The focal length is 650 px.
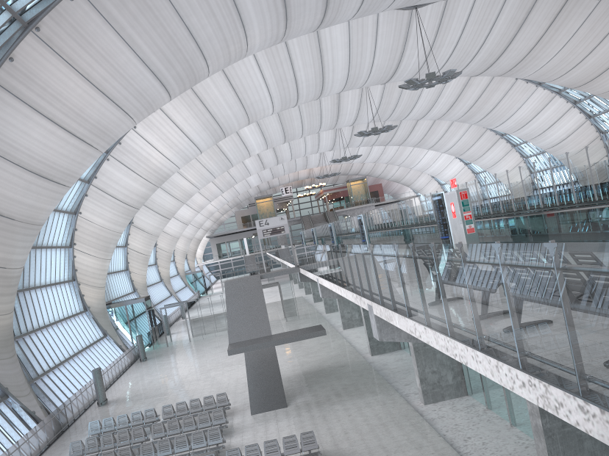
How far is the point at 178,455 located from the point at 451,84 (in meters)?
50.0

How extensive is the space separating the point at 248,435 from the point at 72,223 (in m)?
25.1

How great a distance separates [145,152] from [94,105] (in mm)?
16944

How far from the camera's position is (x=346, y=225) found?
182ft

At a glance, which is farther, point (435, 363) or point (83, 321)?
point (83, 321)

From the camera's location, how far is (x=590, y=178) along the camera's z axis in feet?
50.5

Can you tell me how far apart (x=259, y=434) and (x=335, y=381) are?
622 centimetres

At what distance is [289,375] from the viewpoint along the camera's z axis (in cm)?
3104

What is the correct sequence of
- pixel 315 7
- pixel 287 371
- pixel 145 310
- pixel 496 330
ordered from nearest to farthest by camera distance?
1. pixel 496 330
2. pixel 315 7
3. pixel 287 371
4. pixel 145 310

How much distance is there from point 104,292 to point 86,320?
3.61 metres

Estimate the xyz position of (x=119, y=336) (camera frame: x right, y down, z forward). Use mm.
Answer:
(-13598, 8006, 48300)

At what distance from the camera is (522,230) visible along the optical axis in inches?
637

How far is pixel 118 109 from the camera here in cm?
2766

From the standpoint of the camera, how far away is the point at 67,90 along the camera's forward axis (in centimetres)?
2500

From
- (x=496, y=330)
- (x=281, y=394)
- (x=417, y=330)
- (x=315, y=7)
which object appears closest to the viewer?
(x=496, y=330)

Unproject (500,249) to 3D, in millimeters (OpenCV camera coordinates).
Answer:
(1578, 172, 5221)

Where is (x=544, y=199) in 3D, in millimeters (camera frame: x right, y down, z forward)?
(6672, -797, 17989)

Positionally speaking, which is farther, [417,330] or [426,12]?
[426,12]

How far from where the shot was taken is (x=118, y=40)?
80.7 ft

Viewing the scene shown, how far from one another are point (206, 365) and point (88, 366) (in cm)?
703

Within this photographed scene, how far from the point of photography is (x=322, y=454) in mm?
19090

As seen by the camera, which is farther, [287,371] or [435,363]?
[287,371]

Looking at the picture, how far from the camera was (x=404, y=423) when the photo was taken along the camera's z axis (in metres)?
20.5
